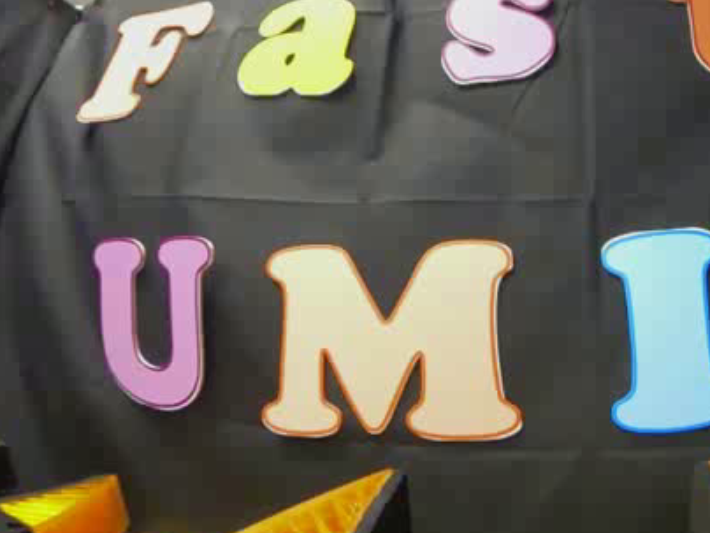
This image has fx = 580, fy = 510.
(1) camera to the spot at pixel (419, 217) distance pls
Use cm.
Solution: 79.0 cm or so.
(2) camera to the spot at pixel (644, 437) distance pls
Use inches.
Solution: 23.8 in or so.
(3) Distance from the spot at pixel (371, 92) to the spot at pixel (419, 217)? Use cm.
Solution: roughly 25.4 cm
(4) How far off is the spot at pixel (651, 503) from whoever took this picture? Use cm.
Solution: I'd say 58.1 cm.
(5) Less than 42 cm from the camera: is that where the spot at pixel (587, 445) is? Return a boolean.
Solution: False
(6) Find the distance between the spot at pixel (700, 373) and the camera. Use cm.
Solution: Close to 59.9 cm.
